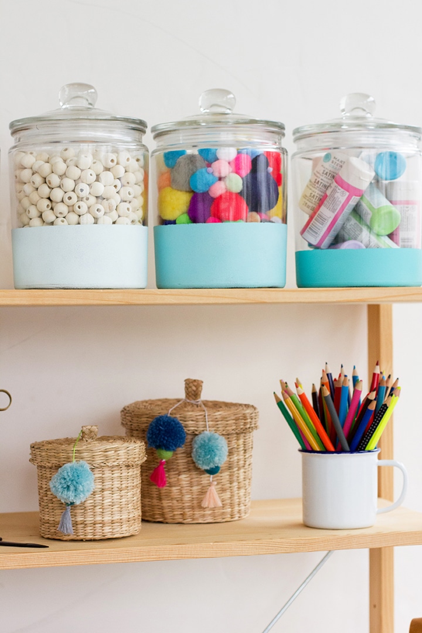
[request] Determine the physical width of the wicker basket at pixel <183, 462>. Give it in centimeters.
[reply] 16 cm
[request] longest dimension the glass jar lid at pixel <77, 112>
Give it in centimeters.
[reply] 15 cm
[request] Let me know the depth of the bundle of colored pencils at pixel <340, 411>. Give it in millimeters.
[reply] 1340 mm
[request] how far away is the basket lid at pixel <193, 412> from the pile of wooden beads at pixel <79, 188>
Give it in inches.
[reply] 12 in
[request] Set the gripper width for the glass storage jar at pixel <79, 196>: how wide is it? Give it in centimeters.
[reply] 14 cm
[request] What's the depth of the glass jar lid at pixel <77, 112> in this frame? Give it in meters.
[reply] 1.27 m
